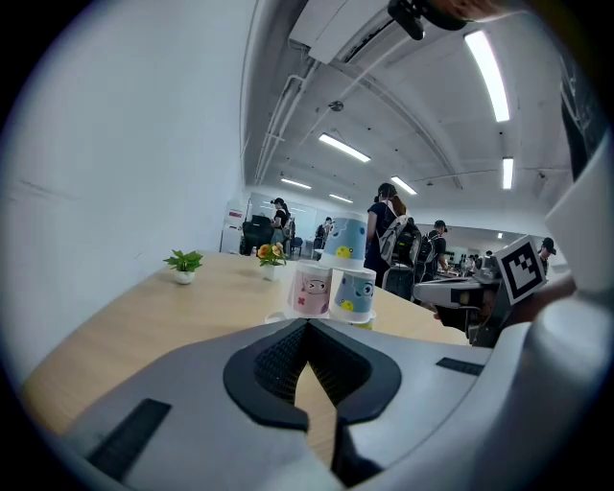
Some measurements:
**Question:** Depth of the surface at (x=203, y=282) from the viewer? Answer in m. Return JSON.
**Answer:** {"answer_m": 0.413}

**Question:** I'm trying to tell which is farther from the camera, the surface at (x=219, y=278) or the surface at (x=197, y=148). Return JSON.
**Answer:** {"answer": "surface at (x=197, y=148)"}

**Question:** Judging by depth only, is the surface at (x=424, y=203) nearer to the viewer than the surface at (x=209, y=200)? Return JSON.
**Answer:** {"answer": false}

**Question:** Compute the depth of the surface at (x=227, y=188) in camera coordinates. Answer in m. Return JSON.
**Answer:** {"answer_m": 1.835}

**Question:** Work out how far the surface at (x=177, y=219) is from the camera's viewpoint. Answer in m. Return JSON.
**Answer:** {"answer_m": 0.569}

